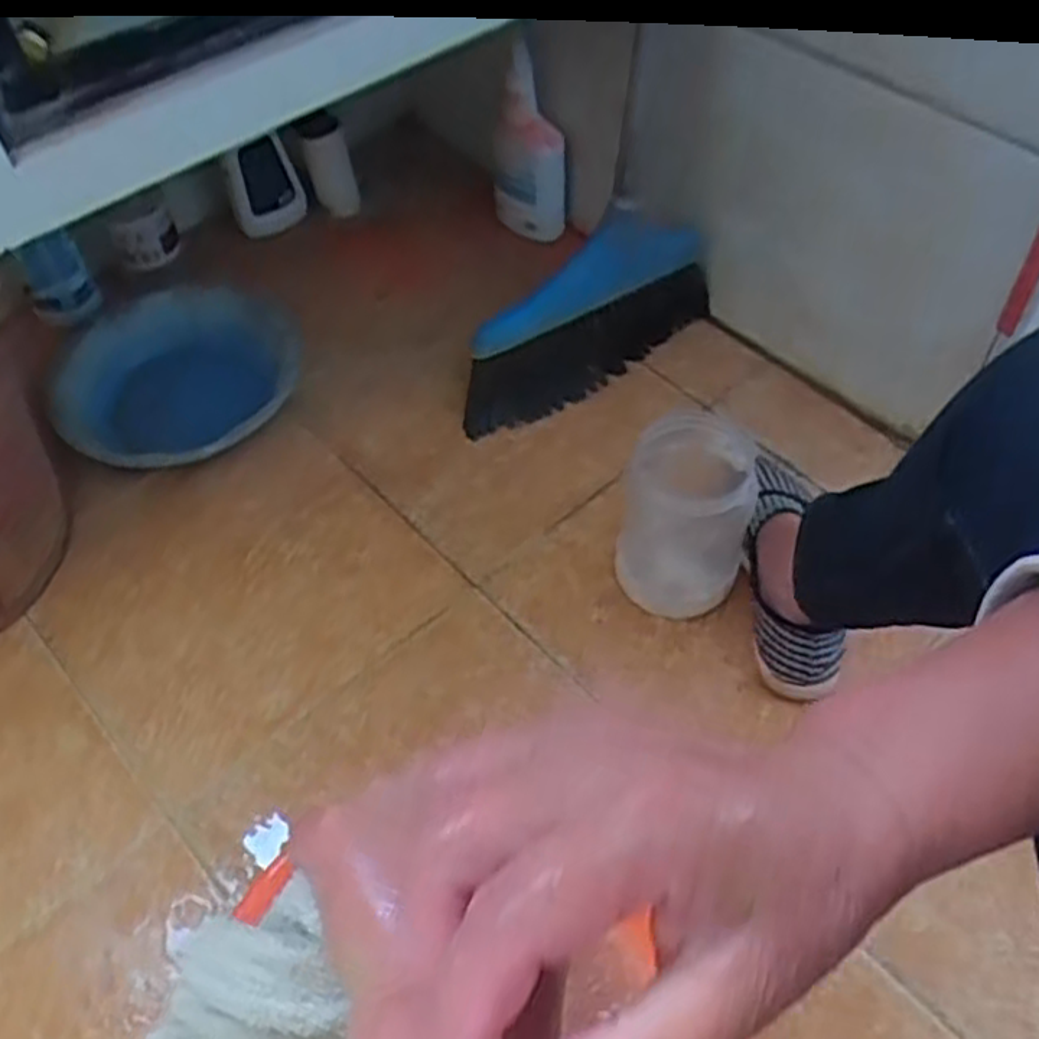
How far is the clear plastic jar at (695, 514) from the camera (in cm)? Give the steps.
Edges: (710, 412), (660, 617)
Physical span ~ 17.2 cm
Span in the image = sqrt((710 - 660)**2 + (617 - 412)**2) = 211 px
Focal length ~ 950 px
Depth = focal length * physical span / span in the image = 950 * 17.2 / 211 = 77.4 cm
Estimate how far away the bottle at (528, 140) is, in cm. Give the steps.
Edges: (523, 40), (523, 237)
Physical span ~ 20.2 cm
Span in the image = 237 - 40 = 197 px
Depth = focal length * physical span / span in the image = 950 * 20.2 / 197 = 97.4 cm
